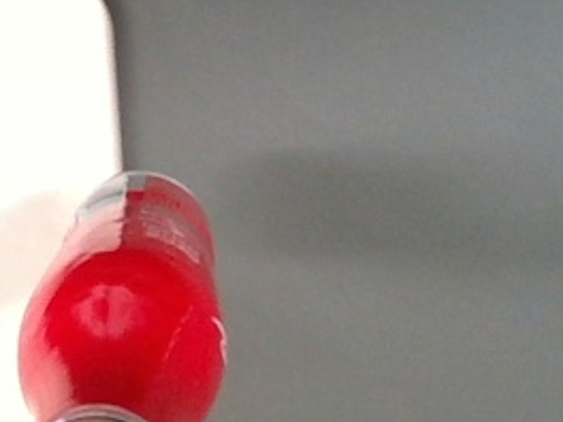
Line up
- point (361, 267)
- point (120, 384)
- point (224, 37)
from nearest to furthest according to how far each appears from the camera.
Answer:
point (120, 384), point (224, 37), point (361, 267)

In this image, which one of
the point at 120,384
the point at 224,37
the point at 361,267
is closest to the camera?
the point at 120,384

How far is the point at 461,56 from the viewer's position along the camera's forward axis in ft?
1.33

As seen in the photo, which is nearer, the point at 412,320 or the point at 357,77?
the point at 357,77

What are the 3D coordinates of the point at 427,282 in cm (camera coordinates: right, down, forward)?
(7.1, 3.6, 43.2)

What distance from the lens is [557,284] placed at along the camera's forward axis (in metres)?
0.44

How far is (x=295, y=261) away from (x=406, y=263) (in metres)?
0.06

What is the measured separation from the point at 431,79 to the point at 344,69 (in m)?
0.04

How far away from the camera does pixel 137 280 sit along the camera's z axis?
0.559ft

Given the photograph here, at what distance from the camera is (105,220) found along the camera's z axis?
0.683 ft

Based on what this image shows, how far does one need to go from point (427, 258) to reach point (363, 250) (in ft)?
0.11

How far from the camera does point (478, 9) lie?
401mm

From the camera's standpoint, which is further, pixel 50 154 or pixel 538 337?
pixel 538 337

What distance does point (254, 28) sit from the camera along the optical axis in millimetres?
391

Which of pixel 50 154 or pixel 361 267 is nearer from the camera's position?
pixel 50 154

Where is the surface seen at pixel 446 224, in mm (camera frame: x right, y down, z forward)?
(79, 7, 425)

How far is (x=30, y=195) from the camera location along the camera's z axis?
395 mm

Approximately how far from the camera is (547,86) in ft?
1.36

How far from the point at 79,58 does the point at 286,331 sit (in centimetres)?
17.3

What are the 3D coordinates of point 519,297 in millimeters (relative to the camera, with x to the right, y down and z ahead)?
(117, 44, 439)

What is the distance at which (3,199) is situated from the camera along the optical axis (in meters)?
0.39

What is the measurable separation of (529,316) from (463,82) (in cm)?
12.6
